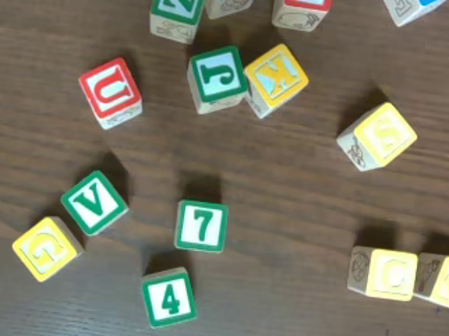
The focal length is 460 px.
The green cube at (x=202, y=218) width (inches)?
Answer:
My estimate is 1.2 inches.
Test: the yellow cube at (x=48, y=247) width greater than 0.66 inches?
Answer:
Yes
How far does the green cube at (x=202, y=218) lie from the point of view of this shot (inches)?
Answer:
Somewhere near 11.0 inches.
